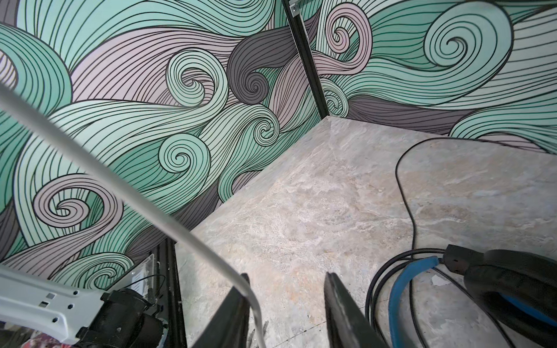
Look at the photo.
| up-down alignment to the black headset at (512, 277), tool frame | Down by 9 centimetres. |
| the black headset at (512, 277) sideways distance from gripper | Right by 23 centimetres. |
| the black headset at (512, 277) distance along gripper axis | 7 centimetres. |
